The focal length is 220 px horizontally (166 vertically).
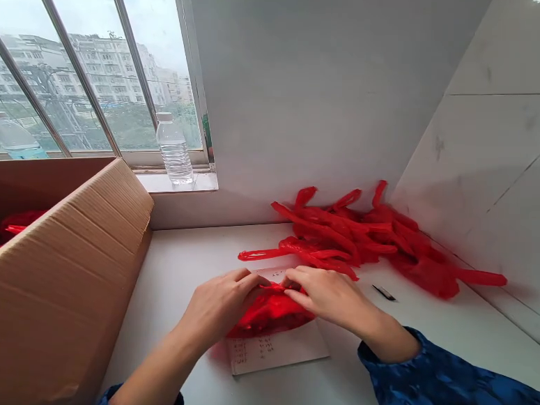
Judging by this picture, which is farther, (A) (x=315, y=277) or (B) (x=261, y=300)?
(B) (x=261, y=300)

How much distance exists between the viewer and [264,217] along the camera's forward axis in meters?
0.664

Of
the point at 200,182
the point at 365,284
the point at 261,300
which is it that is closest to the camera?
the point at 261,300

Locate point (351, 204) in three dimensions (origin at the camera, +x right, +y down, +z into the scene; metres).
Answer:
(0.254, 0.010, 0.689)

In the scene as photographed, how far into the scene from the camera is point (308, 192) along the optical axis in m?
0.623

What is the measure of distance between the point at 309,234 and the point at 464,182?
36.7 cm

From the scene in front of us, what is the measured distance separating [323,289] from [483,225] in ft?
1.346

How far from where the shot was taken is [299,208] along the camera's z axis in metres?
0.611

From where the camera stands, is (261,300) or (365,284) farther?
(365,284)

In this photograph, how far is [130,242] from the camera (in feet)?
1.184

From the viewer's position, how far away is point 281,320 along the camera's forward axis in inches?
14.19

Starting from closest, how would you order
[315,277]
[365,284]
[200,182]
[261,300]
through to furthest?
[315,277], [261,300], [365,284], [200,182]

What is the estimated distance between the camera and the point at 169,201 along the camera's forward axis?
610 millimetres

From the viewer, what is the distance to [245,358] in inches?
12.96

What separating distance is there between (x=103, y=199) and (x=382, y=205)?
0.634m

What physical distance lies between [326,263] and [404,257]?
0.210 m

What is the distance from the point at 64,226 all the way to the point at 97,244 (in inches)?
2.09

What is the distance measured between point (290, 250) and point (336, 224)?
0.138 meters

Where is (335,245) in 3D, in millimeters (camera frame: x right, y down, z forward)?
(163, 144, 552)

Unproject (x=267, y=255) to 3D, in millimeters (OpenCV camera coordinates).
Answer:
(-5, 157, 493)

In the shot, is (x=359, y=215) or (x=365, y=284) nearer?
(x=365, y=284)

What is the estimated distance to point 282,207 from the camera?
577 mm

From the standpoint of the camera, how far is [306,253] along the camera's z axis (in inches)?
17.95
